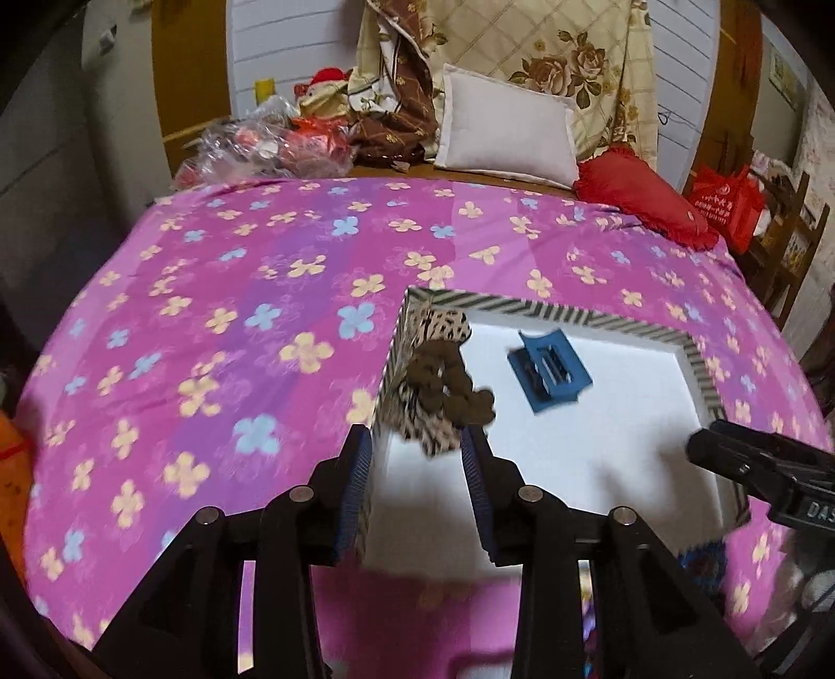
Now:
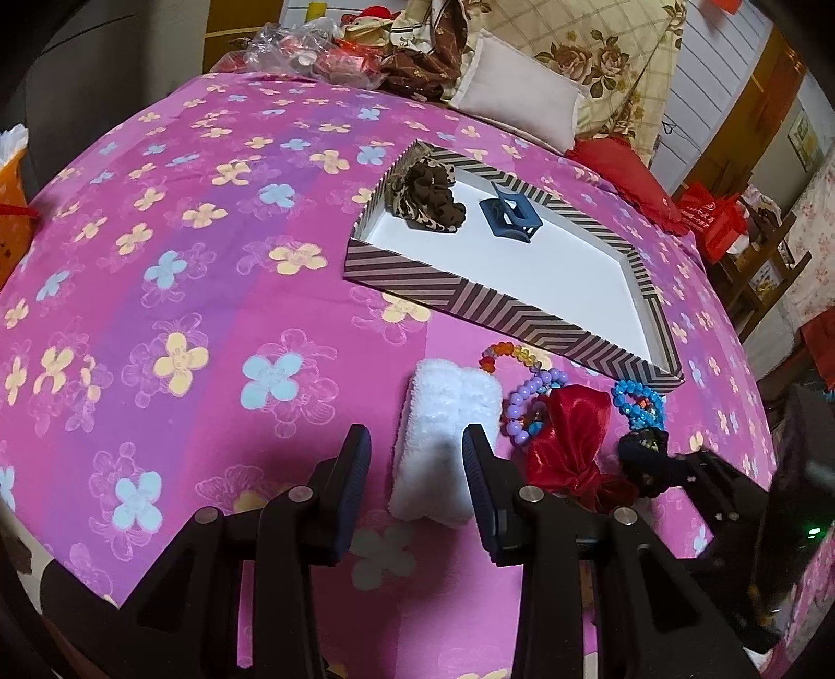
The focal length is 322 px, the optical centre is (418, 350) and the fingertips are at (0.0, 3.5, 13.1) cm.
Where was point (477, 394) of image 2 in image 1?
out of view
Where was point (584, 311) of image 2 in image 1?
[647, 469]
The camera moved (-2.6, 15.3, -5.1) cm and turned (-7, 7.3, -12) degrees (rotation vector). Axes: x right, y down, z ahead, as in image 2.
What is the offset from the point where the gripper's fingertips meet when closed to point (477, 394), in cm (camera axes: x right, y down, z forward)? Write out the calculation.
In image 1: out of view, so can't triangulate
Estimated depth ~ 16.0 cm
Right of the camera = (x - centre x) * depth / focal length = (477 - 418) * 16.0 / 322 = 2.9 cm
Down from the camera = (y - centre y) * depth / focal length = (394 - 350) * 16.0 / 322 = 2.2 cm
Offset = (right, down, depth) - fingertips = (2.9, 2.2, 16.0) - (0.0, 3.5, 13.1) = (2.9, -1.3, 2.9) cm
Between the fingers? no
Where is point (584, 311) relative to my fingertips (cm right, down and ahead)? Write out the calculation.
In image 1: (647, 469)
Lens distortion: too large to triangulate
Estimated depth ~ 29.1 cm
Right of the camera ~ 16.7 cm
Down from the camera ~ -4.0 cm
Offset = (right, down, depth) - fingertips = (16.7, -4.0, 29.1) - (0.0, 3.5, 13.1) = (16.7, -7.5, 16.0) cm
Between the fingers? no
